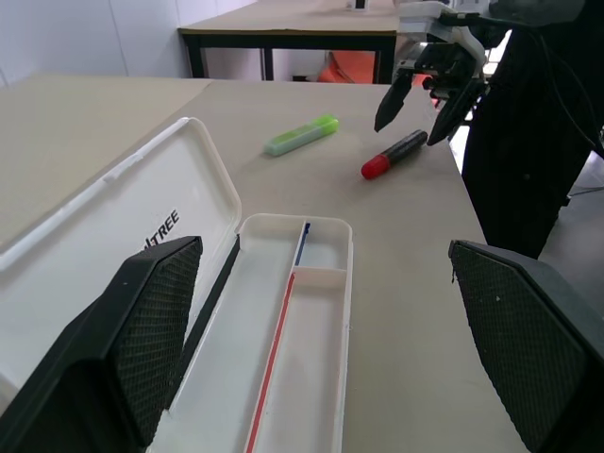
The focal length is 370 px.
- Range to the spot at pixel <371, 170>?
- Roughly 0.363 m
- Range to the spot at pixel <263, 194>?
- Roughly 0.345 m
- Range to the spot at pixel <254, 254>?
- Roughly 0.260 m
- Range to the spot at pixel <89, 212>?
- Roughly 0.142 m
